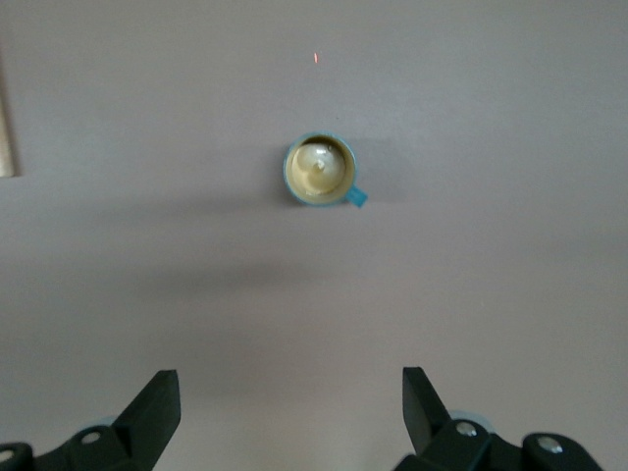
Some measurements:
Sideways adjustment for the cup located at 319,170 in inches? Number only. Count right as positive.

+0.7

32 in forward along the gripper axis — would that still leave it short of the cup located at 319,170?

no

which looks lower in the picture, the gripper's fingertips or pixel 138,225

the gripper's fingertips

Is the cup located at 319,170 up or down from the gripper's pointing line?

up

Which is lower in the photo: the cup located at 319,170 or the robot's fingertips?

the robot's fingertips

